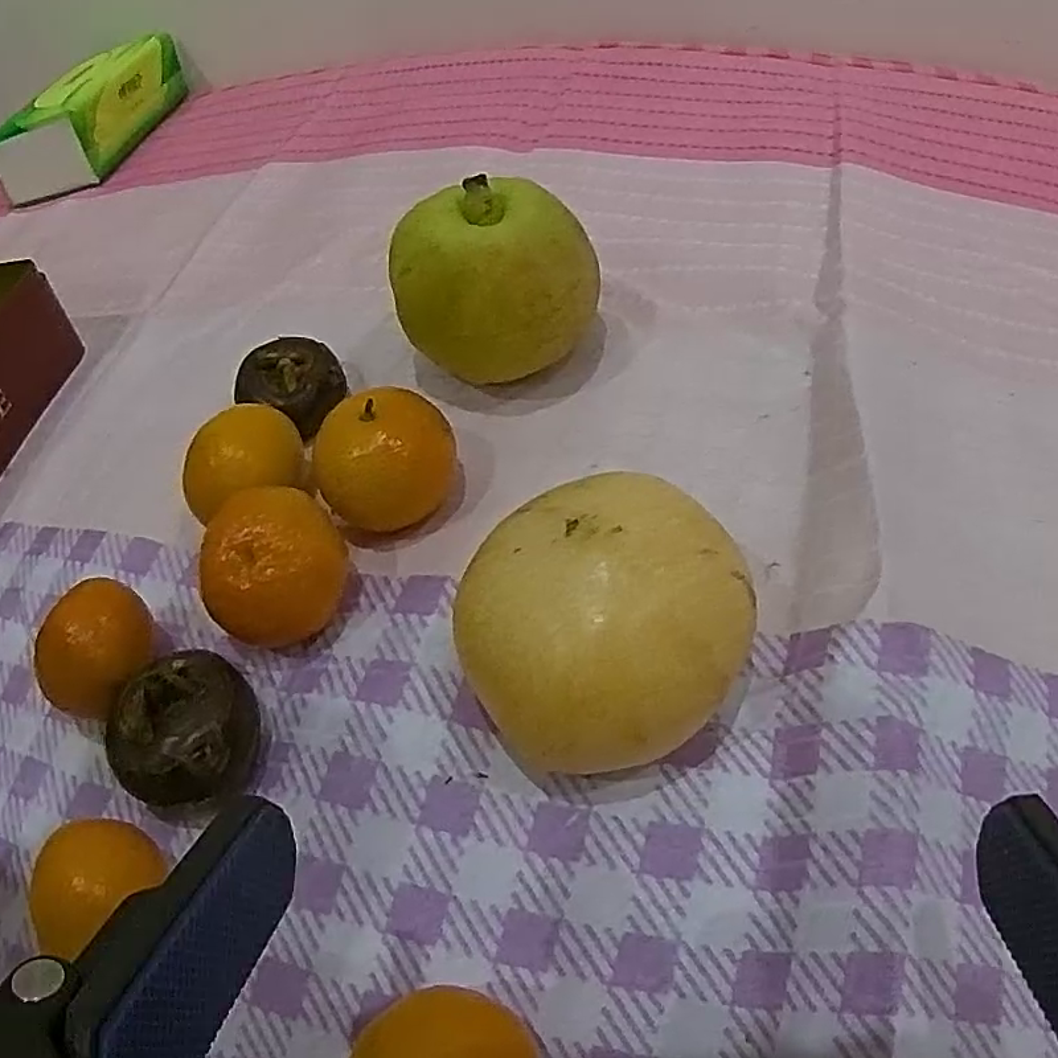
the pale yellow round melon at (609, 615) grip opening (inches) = 2.5
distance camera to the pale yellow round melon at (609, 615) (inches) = 6.1
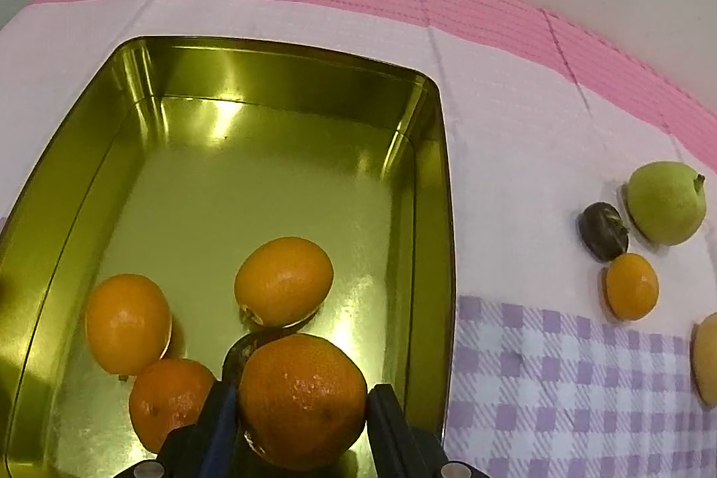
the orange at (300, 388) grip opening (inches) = 1.4
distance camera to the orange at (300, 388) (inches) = 4.3
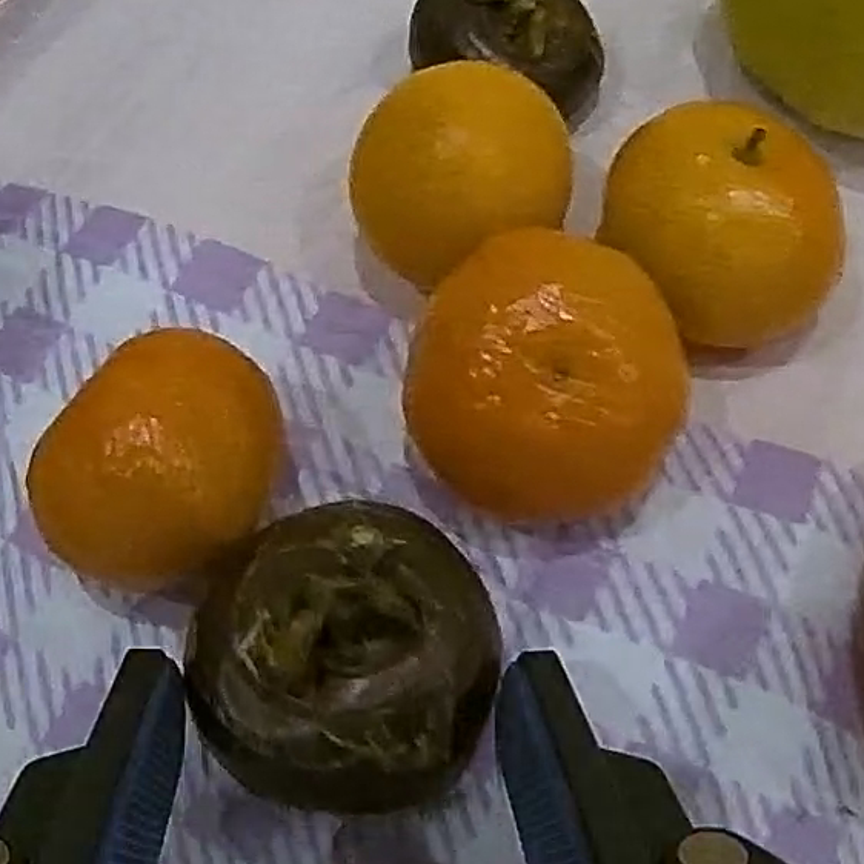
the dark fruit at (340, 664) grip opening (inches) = 1.5
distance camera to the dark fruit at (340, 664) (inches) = 4.4
